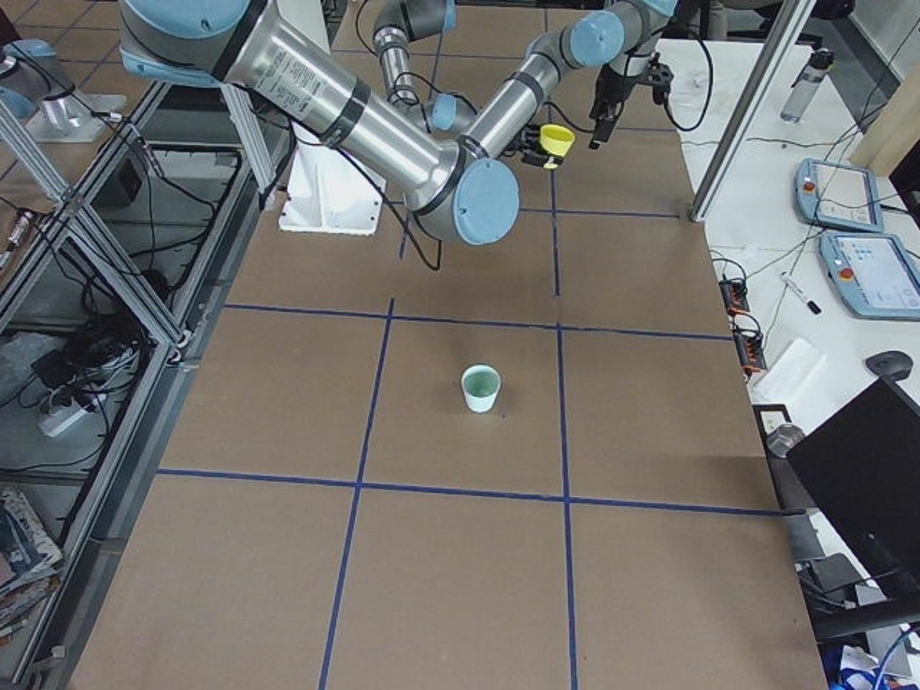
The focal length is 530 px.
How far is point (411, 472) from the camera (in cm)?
103.7
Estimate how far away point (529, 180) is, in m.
1.550
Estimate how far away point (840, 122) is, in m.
1.886
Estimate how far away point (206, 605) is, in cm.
90.3
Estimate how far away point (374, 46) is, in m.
1.452
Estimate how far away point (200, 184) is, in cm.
262.7
